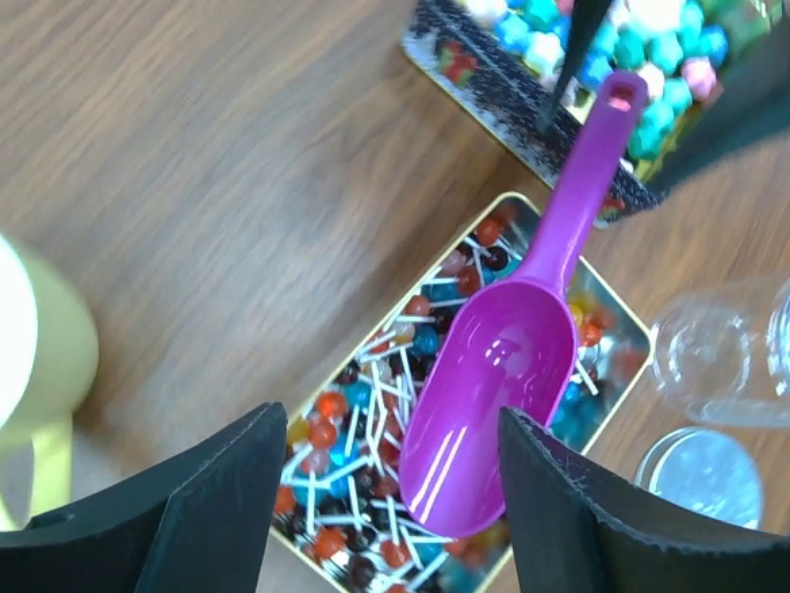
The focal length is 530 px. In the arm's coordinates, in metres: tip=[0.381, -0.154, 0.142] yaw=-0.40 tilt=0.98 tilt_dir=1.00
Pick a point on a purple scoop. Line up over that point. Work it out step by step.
Purple scoop: at (509, 351)
Going straight down, the gripper lands at: (342, 405)
Offset right in the image ~ 0.077 m
Offset up in the image ~ 0.027 m
Image right, in the arm's axes = (cos(yaw), sin(yaw)) = (cos(-0.40), sin(-0.40)) = (0.921, -0.389)
Image up, in the arm's axes = (-sin(yaw), cos(yaw)) = (0.389, 0.921)
Move = offset right * image right + offset up * image up = 0.077 * (0.921, -0.389) + 0.027 * (0.389, 0.921) = (0.081, -0.005) m
New position = tip + move = (0.381, -0.154) + (0.081, -0.005) = (0.462, -0.159) m
Length of the move = sqrt(0.081**2 + (-0.005)**2) = 0.081 m
Already lined up (within 0.02 m)? 0.081 >= 0.02, so no
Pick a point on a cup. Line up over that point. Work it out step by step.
Cup: at (750, 351)
Going straight down, the gripper lands at: (342, 405)
Offset right in the image ~ 0.195 m
Offset up in the image ~ 0.027 m
Image right, in the arm's axes = (cos(yaw), sin(yaw)) = (cos(-0.40), sin(-0.40)) = (0.921, -0.389)
Image up, in the arm's axes = (-sin(yaw), cos(yaw)) = (0.389, 0.921)
Move = offset right * image right + offset up * image up = 0.195 * (0.921, -0.389) + 0.027 * (0.389, 0.921) = (0.190, -0.051) m
New position = tip + move = (0.381, -0.154) + (0.190, -0.051) = (0.571, -0.205) m
Length of the move = sqrt(0.190**2 + (-0.051)**2) = 0.197 m
Already lined up (within 0.02 m)? 0.197 >= 0.02, so no
